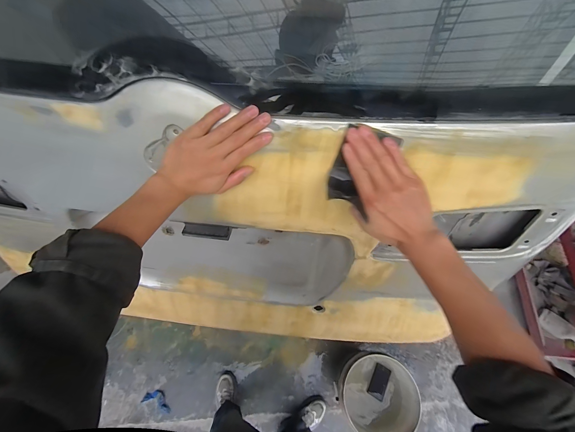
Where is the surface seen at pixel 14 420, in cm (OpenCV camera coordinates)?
(-20.6, 15.4, 18.5)

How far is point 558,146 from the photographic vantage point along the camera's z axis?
0.336 metres

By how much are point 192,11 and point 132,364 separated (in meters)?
2.300

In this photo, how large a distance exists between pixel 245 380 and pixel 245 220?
1.275 m

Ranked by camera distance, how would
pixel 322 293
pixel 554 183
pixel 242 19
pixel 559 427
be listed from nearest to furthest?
pixel 559 427, pixel 554 183, pixel 322 293, pixel 242 19

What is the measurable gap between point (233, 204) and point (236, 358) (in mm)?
1276

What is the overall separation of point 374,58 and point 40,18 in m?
1.981

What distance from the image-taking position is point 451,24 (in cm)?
152.5

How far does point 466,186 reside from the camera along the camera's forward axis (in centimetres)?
37.4

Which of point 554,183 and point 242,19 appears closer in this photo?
point 554,183

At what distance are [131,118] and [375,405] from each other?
1.362 meters

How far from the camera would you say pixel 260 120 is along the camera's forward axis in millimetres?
323

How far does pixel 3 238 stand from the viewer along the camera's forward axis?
0.647 m

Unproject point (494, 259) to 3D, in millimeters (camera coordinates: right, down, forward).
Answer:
(424, 89, 502)

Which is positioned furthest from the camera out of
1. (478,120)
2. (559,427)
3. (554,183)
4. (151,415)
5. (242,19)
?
(242,19)

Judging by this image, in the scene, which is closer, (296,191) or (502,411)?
(502,411)

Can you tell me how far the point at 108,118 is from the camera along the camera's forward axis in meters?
0.355

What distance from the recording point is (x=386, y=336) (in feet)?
2.383

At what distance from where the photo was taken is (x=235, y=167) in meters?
0.355

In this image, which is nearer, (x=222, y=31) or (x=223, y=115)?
(x=223, y=115)

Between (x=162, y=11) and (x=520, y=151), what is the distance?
2.229 m

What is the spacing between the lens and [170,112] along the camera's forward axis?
33.1 centimetres

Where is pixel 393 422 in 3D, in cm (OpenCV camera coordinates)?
(43.9, 85.3, 101.3)
